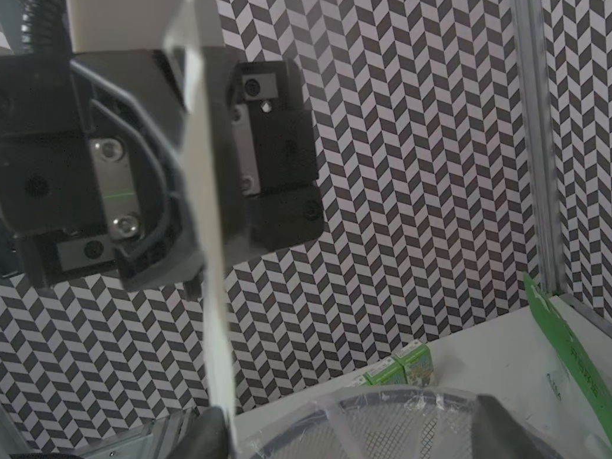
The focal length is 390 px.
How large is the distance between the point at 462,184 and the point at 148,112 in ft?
2.128

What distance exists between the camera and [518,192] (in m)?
0.685

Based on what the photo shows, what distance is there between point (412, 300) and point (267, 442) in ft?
1.638

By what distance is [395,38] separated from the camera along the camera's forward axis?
575 millimetres

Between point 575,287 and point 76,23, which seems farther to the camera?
point 575,287

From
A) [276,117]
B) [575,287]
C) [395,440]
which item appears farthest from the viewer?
[575,287]

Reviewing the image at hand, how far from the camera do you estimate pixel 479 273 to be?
72.8 cm

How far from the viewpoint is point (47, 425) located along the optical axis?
732 millimetres

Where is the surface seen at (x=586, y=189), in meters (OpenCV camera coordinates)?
(0.424, -0.057, 0.580)

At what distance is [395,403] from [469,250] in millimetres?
501

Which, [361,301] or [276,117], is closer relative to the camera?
[276,117]

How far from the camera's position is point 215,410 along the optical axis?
9.7cm

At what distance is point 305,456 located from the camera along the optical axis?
287 millimetres

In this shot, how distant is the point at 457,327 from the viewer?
2.491ft

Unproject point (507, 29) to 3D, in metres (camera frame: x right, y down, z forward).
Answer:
(0.318, -0.293, 0.585)

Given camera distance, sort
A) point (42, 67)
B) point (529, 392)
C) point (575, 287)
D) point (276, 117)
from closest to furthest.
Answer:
point (42, 67)
point (276, 117)
point (529, 392)
point (575, 287)

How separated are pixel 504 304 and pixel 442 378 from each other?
214 mm

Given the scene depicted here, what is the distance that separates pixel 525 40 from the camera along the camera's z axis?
57.8 cm

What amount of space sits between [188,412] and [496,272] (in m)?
0.612

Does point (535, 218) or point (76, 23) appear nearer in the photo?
point (76, 23)

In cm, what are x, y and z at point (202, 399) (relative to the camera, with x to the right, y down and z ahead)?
(-18.5, 28.4, 74.5)

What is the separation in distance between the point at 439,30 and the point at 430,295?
16.74 inches

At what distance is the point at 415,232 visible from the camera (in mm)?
687
